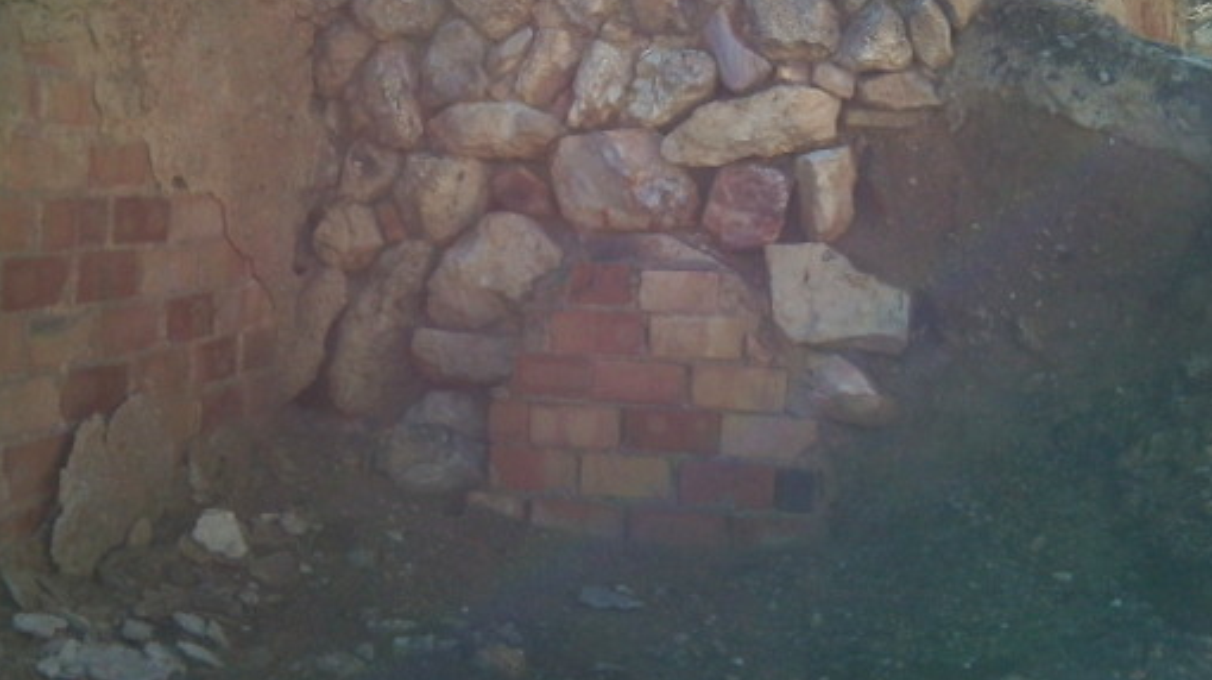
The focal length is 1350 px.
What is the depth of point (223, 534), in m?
3.205
